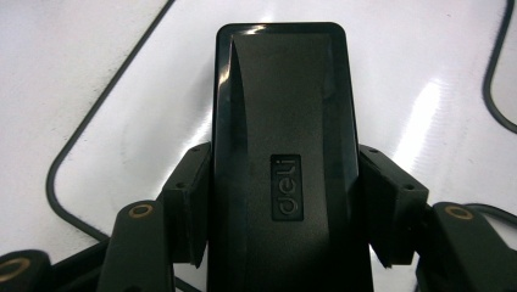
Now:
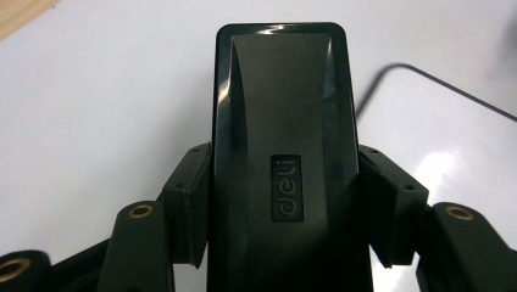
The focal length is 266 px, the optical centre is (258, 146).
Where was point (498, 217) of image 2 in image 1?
[362, 53]
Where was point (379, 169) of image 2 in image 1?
on the gripper
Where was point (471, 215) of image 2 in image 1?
on the gripper
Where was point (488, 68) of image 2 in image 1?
out of view
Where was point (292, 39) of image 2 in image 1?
moved
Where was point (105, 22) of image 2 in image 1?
out of view
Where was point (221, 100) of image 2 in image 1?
moved
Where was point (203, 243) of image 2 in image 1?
on the gripper
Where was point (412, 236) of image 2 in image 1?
on the gripper
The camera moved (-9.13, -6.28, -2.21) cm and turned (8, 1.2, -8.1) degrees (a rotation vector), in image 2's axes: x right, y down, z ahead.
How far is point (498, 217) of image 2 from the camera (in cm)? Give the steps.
In image 1: (362, 53)
Lens distortion: small
Without the rotation = (362, 53) rotated by (-8, -1.2, 8.1) degrees = (361, 108)
Disparity in x = 361 - 498 = -137 px
Pixels from centre = 361 - 258 = 103 px
Depth = (focal length * move right - pixels from centre * move ahead) / disparity = (266 * (-9.13) - 103 * (-2.21)) / (-137) = (-2428.58 - (-227.63)) / (-137) = -2200.95 / (-137) = 16.1 cm
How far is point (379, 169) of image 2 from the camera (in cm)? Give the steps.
In image 1: it moves with the camera, so can't triangulate
Depth ≈ 7.2 cm
